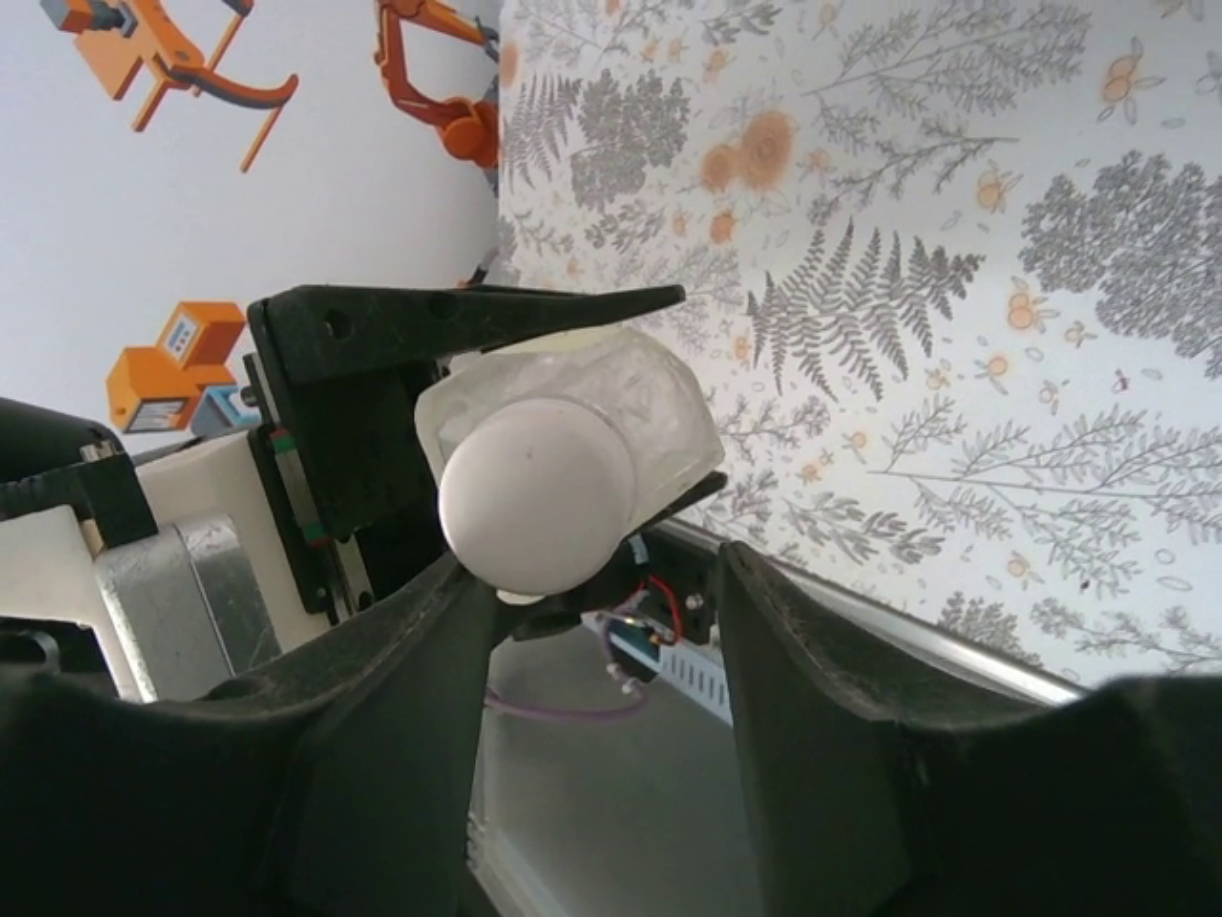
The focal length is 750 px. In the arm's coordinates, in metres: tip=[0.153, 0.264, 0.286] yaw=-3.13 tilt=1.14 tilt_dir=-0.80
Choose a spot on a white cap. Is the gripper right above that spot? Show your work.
White cap: at (541, 495)
Spot straight below the gripper: (1178, 450)
Gap right in the picture ≈ 0.011 m (measured parallel to the ground, though from here the point appears left of the landing spot)
Gap up in the picture ≈ 0.015 m (measured parallel to the ground, though from here the point appears below the landing spot)
Picture right, in the arm's axes = (cos(yaw), sin(yaw)) = (cos(-3.13), sin(-3.13)) = (-1.000, -0.012)
Picture up, in the arm's axes = (-sin(yaw), cos(yaw)) = (0.012, -1.000)
Move = gap right × picture right + gap up × picture up = 0.011 × (-1.000, -0.012) + 0.015 × (0.012, -1.000) = (-0.011, -0.015) m
Goal = tip + move = (0.153, 0.264) + (-0.011, -0.015) = (0.142, 0.249) m
Length of the move = √((-0.011)² + (-0.015)²) = 0.019 m
Lined up (within 0.02 m)? 0.019 < 0.02, so yes
